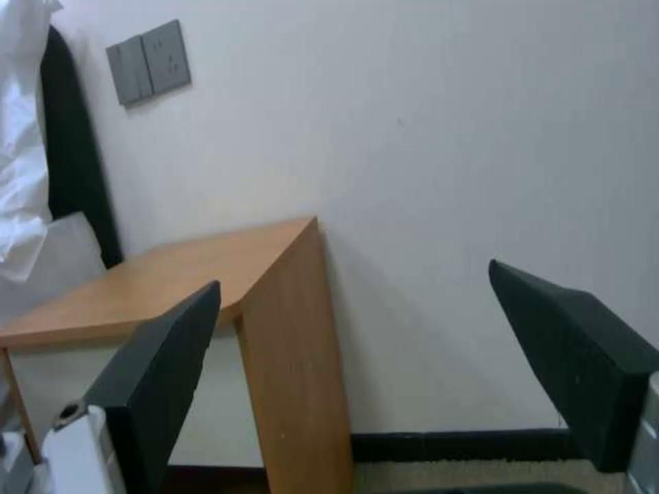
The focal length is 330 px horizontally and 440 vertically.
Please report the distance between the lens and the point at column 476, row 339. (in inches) 26.0 inches
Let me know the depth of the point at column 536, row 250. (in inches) 23.7 inches
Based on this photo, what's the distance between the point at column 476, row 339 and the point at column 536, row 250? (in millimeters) 167 millimeters
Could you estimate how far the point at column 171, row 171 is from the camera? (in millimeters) 722 millimeters
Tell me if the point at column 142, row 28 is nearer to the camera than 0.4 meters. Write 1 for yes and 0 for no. 0
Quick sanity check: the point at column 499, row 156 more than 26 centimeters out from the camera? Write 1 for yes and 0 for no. 1
